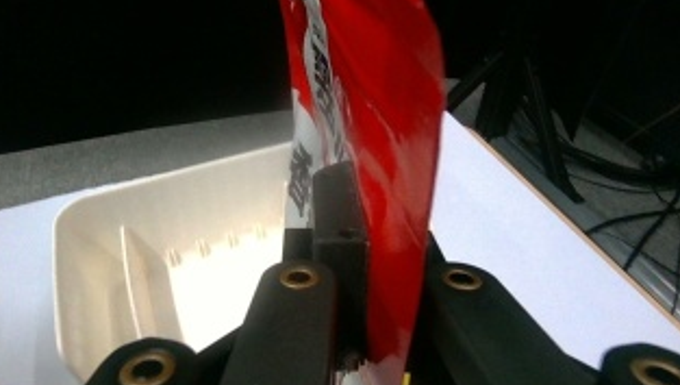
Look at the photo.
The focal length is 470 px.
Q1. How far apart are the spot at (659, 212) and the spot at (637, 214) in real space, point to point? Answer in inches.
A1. ~2.5 inches.

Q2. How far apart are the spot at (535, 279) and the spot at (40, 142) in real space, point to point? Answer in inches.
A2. ~49.7 inches.

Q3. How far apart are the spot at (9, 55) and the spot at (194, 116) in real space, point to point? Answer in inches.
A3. ~18.3 inches.

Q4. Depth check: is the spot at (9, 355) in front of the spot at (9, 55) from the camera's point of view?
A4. Yes.

